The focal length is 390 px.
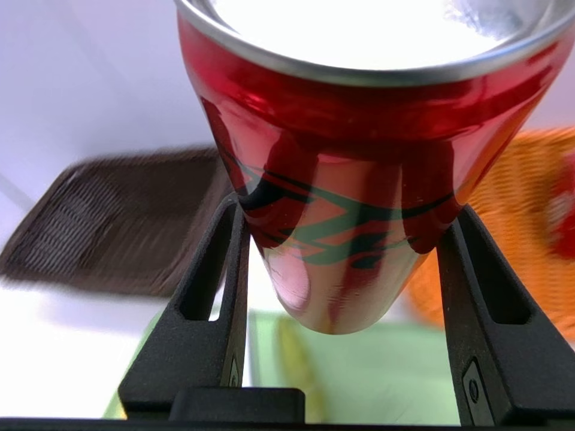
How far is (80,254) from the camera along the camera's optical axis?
564mm

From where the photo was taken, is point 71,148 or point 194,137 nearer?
point 194,137

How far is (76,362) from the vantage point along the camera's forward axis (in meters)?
0.49

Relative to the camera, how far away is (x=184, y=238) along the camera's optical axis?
1.578 ft

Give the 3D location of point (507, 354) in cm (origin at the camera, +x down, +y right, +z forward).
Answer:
(2.9, 4.7, 8.0)

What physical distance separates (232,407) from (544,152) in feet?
1.24

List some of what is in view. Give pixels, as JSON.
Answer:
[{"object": "can", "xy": [350, 180]}]

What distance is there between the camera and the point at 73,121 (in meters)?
0.51

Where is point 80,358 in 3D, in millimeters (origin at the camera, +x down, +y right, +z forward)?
(177, -255, 489)

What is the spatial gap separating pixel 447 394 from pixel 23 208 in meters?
0.75

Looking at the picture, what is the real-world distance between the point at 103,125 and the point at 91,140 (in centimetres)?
4.2

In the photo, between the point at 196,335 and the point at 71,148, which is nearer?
the point at 196,335

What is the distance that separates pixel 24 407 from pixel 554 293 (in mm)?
581

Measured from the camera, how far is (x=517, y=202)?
387mm

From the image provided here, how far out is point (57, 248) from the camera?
549mm

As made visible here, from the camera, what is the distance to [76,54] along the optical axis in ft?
1.40

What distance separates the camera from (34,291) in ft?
2.04

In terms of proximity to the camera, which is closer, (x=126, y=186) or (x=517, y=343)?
(x=517, y=343)
